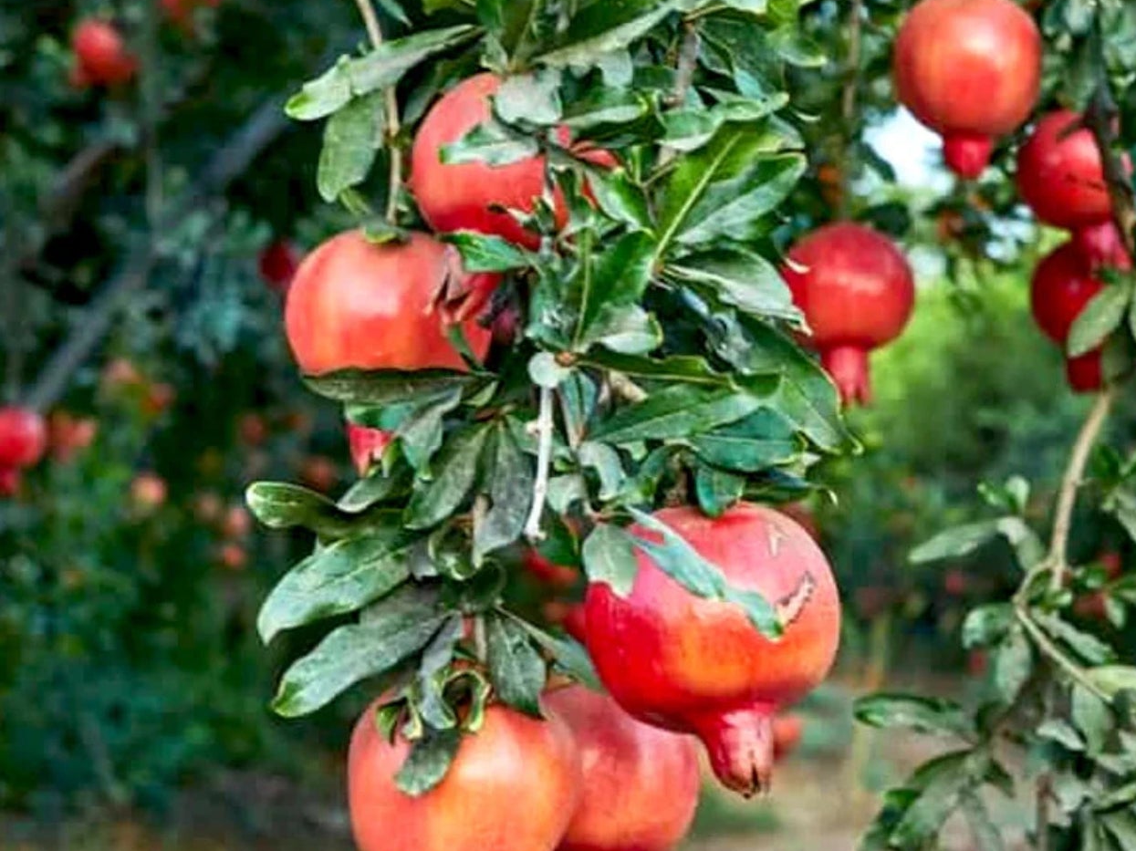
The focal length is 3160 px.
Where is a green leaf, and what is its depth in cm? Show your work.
Pixel: (372, 70)
Endpoints: (286, 111), (474, 25)
Span in pixels = sqrt((474 - 286)^2 + (111 - 25)^2) = 207 px
Physical span ≈ 7.5 cm
Distance = focal length * physical span / span in pixels = 3160 * 7.5 / 207 = 114.5 cm
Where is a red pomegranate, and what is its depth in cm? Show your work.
Pixel: (720, 638)
Endpoints: (675, 728), (778, 512)
Span in pixels = sqrt((778 - 675)^2 + (728 - 512)^2) = 239 px
Physical span ≈ 8.2 cm
Distance = focal length * physical span / span in pixels = 3160 * 8.2 / 239 = 108.4 cm
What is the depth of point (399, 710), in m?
1.08
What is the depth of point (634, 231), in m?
1.05
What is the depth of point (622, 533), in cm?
105.4
